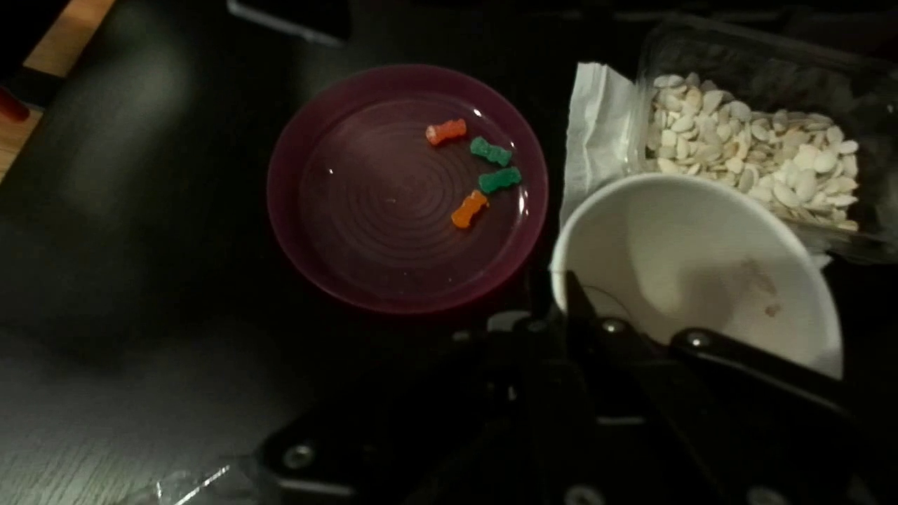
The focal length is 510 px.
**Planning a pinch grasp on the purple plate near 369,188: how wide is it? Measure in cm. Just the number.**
19

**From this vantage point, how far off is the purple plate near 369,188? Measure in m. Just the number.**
0.36

